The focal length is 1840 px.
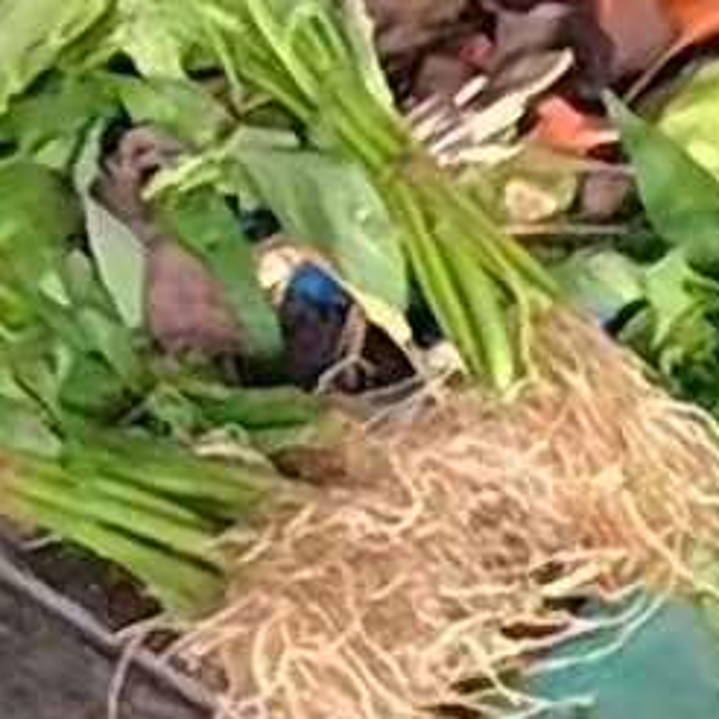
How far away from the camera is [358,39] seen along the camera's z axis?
2.420 ft

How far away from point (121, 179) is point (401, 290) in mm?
117

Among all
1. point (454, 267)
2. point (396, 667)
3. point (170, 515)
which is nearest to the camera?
point (396, 667)

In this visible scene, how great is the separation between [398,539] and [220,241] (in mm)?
197

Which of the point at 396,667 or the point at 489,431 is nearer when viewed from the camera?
the point at 396,667

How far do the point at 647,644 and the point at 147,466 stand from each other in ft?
0.59

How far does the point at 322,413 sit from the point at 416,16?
281 millimetres

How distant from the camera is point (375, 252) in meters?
0.71

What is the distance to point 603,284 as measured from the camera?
70.9cm

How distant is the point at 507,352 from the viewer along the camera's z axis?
0.69m

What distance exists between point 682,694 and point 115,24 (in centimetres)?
35.6

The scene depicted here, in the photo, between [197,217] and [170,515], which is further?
[197,217]

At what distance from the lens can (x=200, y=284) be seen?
2.283 ft

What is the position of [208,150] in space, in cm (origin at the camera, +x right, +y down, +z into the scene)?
(-6.0, -8.3, 73.2)

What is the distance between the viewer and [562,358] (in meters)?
0.66

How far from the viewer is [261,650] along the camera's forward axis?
0.54 meters

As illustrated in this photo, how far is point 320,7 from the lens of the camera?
741 millimetres

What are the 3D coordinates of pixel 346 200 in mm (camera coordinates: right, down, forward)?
(-5, -60, 691)

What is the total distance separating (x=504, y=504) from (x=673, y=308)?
122mm

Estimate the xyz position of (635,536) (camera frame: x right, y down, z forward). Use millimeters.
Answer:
(97, 62, 646)

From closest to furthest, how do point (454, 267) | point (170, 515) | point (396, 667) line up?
point (396, 667), point (170, 515), point (454, 267)

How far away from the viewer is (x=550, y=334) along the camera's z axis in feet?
2.22

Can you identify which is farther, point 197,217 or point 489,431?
point 197,217
